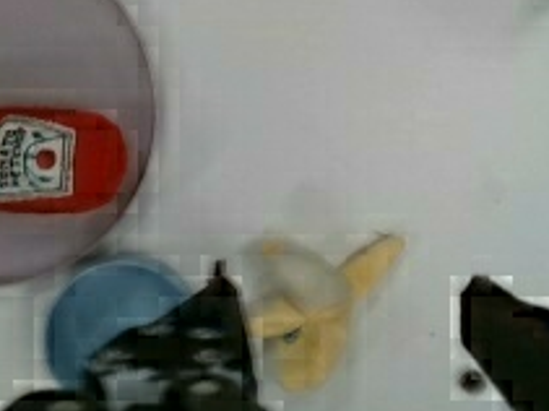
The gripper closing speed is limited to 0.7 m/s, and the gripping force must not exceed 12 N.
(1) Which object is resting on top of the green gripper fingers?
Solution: The gripper fingers are black rather than green, and no object is resting on top of them.
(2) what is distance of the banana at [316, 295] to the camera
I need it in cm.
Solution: Around 58.5 centimeters.
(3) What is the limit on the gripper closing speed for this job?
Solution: The gripper closing speed is limited to 0.7 m/s.
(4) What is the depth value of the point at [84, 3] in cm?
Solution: Around 56.8 centimeters.
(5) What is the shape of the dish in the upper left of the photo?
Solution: Round
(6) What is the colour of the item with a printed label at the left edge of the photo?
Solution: The item with the printed label is red.
